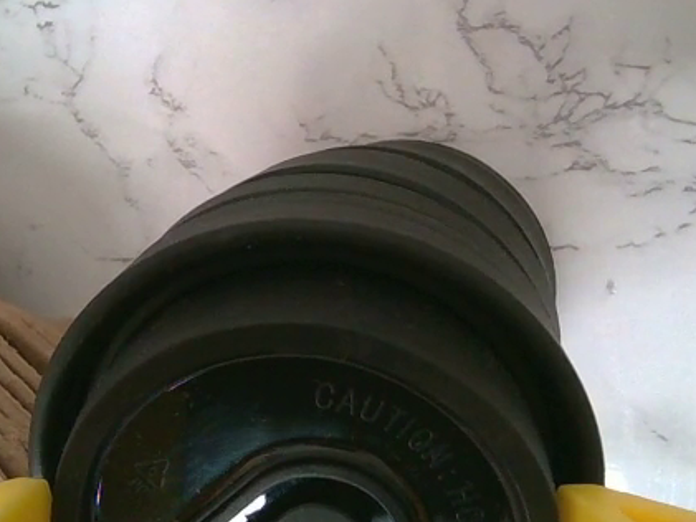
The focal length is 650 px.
[request] Which is closer to where the photo was taken from, pixel <390, 187> or pixel <432, 514>?
[reply] Pixel <432, 514>
[request] Which is the far one, pixel <81, 332> or pixel <500, 124>?
[reply] Pixel <500, 124>
[request] Depth estimate for pixel <47, 225>, please.
[reply] 24.1 centimetres
[request] Report the depth value at pixel <314, 400>.
[reply] 8.3 centimetres
[request] Estimate the camera's range to pixel <364, 301>.
[reply] 8.4 centimetres
[request] Judging from the image, how far is pixel <364, 301> from pixel <314, 400>?
[reply] 1.4 centimetres
[request] Distance of pixel <81, 332> relative to pixel <500, 124>?
[reply] 13.2 centimetres
